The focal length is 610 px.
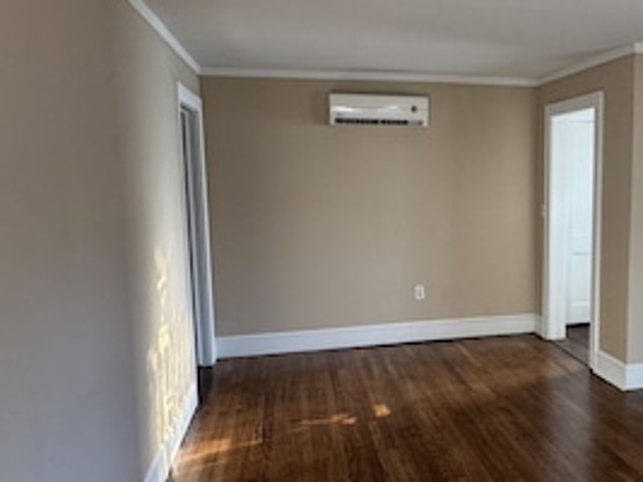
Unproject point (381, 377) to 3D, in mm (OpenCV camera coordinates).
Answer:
(501, 998, 4482)

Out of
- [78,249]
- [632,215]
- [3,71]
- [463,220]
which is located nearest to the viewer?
[3,71]

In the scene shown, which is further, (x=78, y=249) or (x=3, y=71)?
(x=78, y=249)

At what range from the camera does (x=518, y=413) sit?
11.7ft

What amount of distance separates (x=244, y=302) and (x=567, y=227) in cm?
275

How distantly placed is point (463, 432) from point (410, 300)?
6.26ft

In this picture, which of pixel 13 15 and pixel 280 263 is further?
pixel 280 263

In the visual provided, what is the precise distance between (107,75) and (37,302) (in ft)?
3.43

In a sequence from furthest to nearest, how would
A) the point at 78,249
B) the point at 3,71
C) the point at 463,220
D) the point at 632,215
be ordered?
the point at 463,220 → the point at 632,215 → the point at 78,249 → the point at 3,71

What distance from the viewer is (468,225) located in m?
5.13

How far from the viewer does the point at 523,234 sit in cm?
515

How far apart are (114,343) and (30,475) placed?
77 cm

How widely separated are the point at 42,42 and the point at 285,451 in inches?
91.6

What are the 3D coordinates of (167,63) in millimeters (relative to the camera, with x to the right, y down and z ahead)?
(-783, -998, 3751)

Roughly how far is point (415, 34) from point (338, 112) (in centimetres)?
140

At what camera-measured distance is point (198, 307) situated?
16.4 feet

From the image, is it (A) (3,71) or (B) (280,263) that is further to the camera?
(B) (280,263)

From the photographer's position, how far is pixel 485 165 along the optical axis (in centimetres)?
505

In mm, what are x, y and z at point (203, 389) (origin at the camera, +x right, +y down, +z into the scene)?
(-724, 1030, 4568)

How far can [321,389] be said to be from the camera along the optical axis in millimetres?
4350

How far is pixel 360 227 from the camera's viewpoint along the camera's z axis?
16.8 feet

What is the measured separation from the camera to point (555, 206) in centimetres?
481

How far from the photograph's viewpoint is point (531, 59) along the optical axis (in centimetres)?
413
